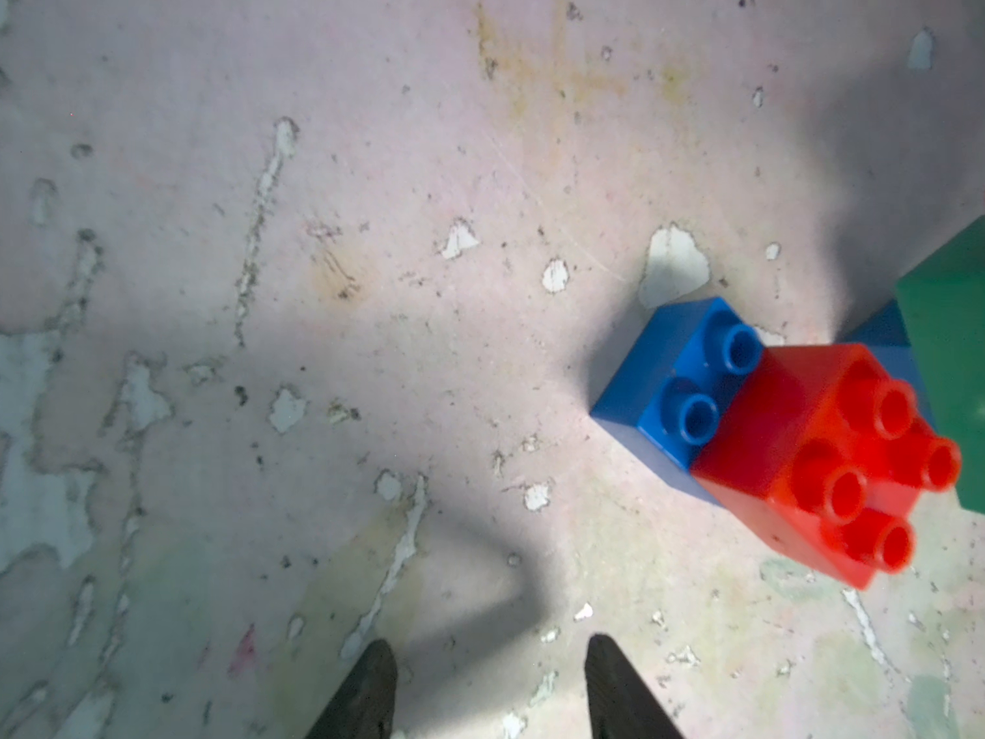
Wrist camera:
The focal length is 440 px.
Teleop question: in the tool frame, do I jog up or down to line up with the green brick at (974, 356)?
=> Up
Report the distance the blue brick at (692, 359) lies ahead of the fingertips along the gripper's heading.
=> Approx. 19 mm
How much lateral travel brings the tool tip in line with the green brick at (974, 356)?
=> Right by 100 mm
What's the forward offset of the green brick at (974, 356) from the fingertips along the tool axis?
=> Approx. 21 mm
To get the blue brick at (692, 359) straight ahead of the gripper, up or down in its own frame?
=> Up
